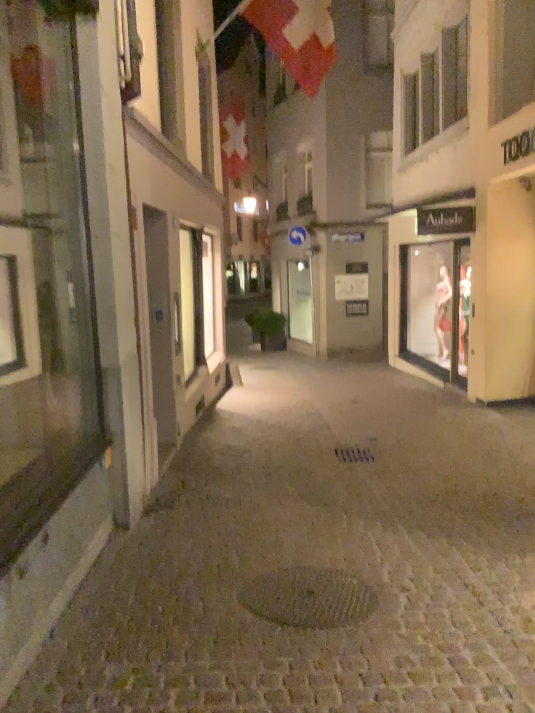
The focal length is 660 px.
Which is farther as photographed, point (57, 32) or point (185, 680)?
point (57, 32)

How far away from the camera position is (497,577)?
11.7 ft

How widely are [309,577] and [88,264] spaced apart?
7.48 feet

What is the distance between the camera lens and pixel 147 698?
247 centimetres

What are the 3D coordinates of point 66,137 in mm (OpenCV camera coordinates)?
(-1197, -1306, 3936)

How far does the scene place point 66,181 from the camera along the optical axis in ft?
13.0

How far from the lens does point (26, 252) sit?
3496 mm

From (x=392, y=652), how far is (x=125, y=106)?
12.2 ft

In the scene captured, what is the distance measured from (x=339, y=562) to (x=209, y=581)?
77cm

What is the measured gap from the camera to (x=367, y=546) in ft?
13.2

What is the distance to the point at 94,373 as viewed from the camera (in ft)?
14.0

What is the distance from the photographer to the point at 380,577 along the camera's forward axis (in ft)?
11.8

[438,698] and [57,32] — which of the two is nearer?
[438,698]

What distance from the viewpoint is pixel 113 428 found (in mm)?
4390

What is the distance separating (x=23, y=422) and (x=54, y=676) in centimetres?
191

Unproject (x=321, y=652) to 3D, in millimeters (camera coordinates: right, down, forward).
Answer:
(229, 1261, 2827)

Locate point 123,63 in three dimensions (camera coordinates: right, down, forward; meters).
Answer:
(-0.98, -1.99, 4.48)

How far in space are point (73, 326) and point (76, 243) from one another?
52cm

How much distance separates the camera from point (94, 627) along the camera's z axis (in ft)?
9.89

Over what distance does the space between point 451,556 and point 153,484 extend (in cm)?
219
